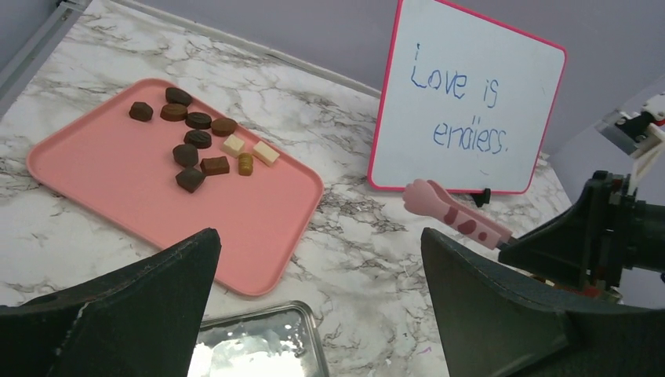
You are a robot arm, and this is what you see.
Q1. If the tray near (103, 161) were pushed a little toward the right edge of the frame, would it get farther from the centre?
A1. No

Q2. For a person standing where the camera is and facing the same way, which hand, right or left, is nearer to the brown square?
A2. Left

